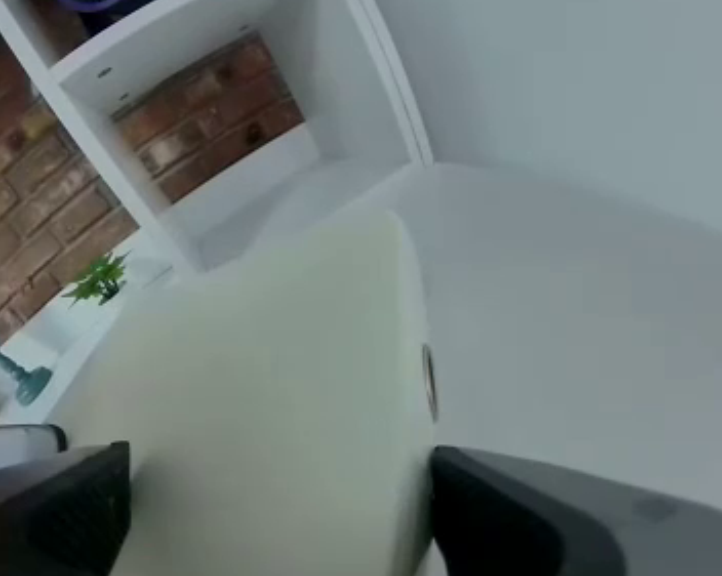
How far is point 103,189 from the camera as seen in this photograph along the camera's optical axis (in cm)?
40.7

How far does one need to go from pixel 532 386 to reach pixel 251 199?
455mm

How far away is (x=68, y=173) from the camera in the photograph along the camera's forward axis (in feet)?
1.182

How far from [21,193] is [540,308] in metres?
0.706

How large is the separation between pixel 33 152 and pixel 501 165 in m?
0.679

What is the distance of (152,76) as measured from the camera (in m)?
0.297

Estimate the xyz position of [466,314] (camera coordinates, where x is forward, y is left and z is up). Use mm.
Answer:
(195, -65, -16)

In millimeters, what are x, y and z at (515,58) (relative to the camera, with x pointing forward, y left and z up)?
(231, -140, 190)

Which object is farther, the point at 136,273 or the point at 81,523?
the point at 136,273

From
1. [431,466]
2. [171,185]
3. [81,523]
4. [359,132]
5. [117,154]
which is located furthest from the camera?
[171,185]

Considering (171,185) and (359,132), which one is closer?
(359,132)

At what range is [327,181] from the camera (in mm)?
418

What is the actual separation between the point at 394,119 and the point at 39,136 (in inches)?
21.80

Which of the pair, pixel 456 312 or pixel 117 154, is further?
pixel 117 154

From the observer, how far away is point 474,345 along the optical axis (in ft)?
0.584

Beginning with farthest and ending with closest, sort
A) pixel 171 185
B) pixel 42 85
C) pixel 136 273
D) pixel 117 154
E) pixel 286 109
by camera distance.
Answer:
pixel 286 109 → pixel 171 185 → pixel 136 273 → pixel 117 154 → pixel 42 85

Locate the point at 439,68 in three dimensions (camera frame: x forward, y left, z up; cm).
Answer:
(29.7, -9.2, 22.5)

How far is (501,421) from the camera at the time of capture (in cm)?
14.2

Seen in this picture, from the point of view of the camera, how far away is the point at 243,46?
439 mm

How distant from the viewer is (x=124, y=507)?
0.065m

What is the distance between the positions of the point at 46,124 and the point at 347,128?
1.617 ft

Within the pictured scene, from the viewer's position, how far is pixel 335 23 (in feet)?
0.870

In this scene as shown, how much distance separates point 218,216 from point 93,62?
0.310 m
